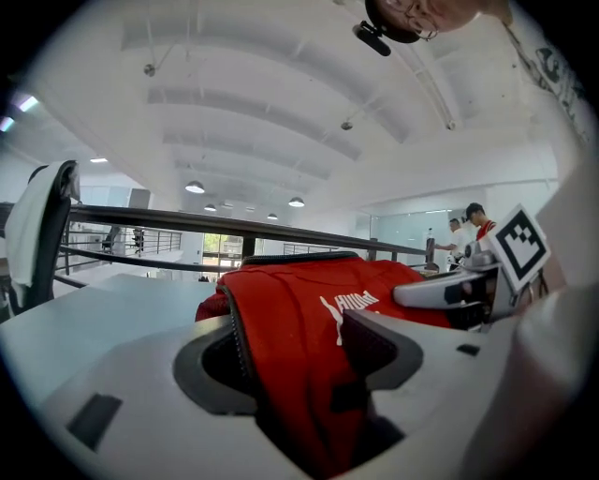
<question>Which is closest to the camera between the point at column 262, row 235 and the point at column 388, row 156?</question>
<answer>the point at column 262, row 235</answer>
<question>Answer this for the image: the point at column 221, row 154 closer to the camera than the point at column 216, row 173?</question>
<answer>yes</answer>
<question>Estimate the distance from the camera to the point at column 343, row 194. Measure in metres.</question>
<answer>around 4.62 m</answer>
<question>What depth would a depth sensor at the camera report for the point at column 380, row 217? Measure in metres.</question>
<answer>around 5.24 m</answer>
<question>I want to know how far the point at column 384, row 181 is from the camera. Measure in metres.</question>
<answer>around 3.32 m</answer>
